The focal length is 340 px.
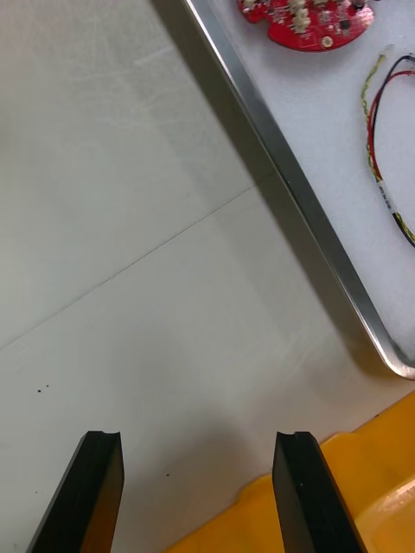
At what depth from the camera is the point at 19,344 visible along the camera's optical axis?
209 millimetres

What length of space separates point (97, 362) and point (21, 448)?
76 mm

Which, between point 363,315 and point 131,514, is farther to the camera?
point 131,514

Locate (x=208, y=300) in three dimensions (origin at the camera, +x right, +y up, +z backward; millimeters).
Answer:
(6, -16, -222)

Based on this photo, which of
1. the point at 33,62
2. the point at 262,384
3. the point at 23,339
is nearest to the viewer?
the point at 33,62

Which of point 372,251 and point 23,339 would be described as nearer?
point 23,339

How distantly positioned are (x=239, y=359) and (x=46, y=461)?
0.476 feet

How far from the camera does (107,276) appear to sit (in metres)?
0.210

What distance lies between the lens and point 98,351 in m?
0.217

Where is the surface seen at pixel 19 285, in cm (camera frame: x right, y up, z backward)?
(-10.8, -0.6, -20.3)

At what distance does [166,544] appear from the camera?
24.8 centimetres

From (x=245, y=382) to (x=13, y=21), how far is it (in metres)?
0.252

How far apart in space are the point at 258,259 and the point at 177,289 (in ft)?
0.183

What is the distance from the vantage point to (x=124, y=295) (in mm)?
213

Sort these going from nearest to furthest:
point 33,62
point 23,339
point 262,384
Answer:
point 33,62 < point 23,339 < point 262,384

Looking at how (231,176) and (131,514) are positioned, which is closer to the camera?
(231,176)

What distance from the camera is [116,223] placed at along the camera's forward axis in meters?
0.206

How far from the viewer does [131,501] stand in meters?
0.238

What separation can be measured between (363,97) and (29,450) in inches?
12.50

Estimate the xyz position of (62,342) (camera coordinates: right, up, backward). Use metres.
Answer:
(-0.086, -0.041, -0.212)

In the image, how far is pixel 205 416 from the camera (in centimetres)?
23.5

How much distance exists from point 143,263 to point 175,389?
0.287 ft

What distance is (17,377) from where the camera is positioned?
0.212m
